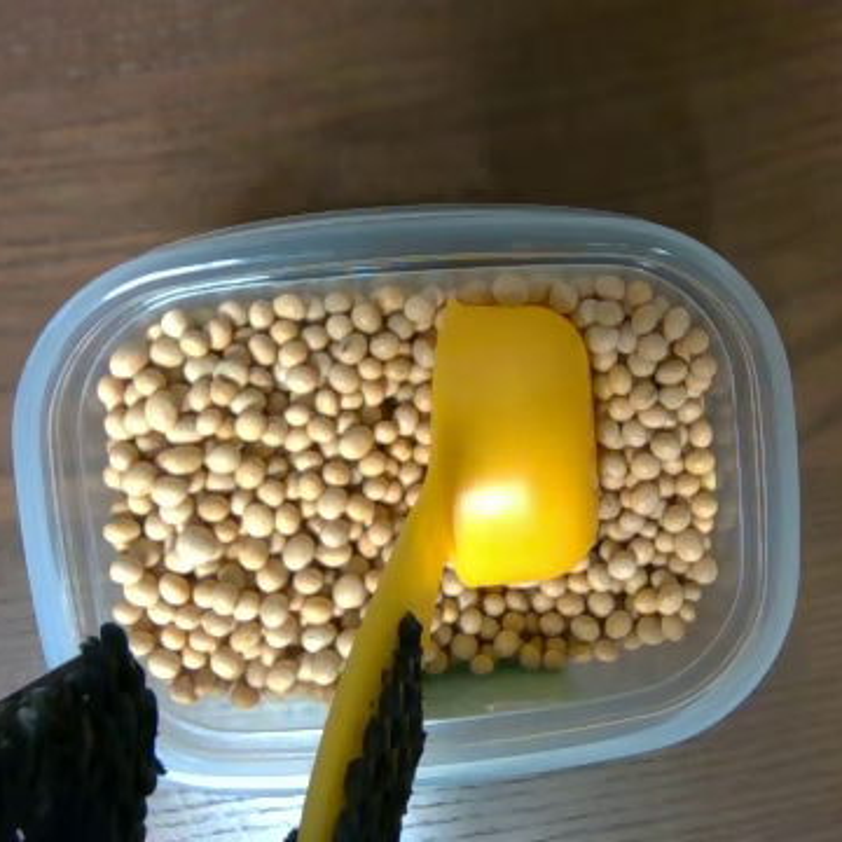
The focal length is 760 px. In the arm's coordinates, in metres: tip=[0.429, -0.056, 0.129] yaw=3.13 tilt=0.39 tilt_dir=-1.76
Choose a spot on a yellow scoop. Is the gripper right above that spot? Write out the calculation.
Yellow scoop: pixel (504, 513)
Where the gripper would land: (484, 572)
Gap right in the picture ≈ 0.004 m
Gap up in the picture ≈ 0.014 m
Picture right, in the arm's axes = (cos(yaw), sin(yaw)) = (cos(3.13), sin(3.13)) = (-1.000, 0.012)
Picture up, in the arm's axes = (-sin(yaw), cos(yaw)) = (-0.012, -1.000)
Move = gap right × picture right + gap up × picture up = 0.004 × (-1.000, 0.012) + 0.014 × (-0.012, -1.000) = (-0.004, -0.014) m
Target = tip + move = (0.429, -0.056) + (-0.004, -0.014) = (0.425, -0.070) m
Distance to move = √((-0.004)² + (-0.014)²) = 0.015 m
Lined up (within 0.02 m)? 0.015 < 0.02, so yes
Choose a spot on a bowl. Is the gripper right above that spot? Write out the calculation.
Bowl: pixel (520, 723)
Where the gripper would land: (484, 572)
Gap right in the picture ≈ 0.008 m
Gap up in the picture ≈ -0.035 m
Picture right, in the arm's axes = (cos(yaw), sin(yaw)) = (cos(3.13), sin(3.13)) = (-1.000, 0.012)
Picture up, in the arm's axes = (-sin(yaw), cos(yaw)) = (-0.012, -1.000)
Move = gap right × picture right + gap up × picture up = 0.008 × (-1.000, 0.012) + (-0.035) × (-0.012, -1.000) = (-0.008, 0.035) m
Target = tip + move = (0.429, -0.056) + (-0.008, 0.035) = (0.421, -0.021) m
Distance to move = √((-0.008)² + 0.035²) = 0.036 m
Lined up (within 0.02 m)? 0.036 ≥ 0.02, so no
